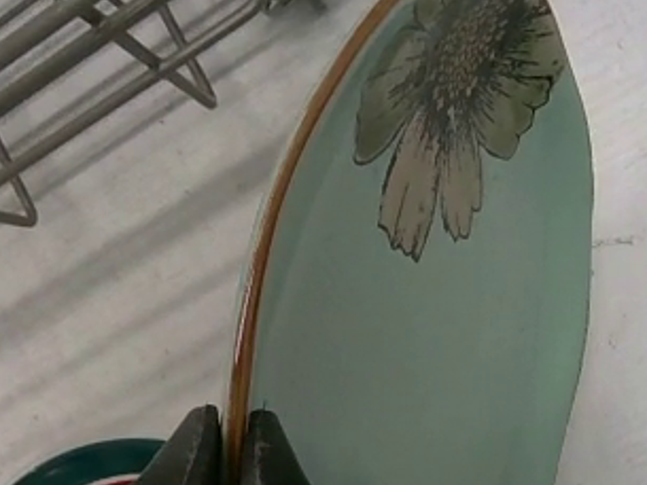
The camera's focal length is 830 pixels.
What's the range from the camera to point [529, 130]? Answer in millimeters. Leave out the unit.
239
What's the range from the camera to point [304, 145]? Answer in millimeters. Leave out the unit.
155
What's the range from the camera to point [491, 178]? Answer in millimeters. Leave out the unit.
226
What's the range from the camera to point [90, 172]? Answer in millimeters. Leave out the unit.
369
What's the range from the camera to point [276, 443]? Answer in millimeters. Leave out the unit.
123
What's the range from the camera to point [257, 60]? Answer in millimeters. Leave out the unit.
357
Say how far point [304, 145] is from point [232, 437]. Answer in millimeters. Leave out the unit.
55
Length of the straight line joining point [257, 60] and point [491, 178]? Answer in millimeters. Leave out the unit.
161
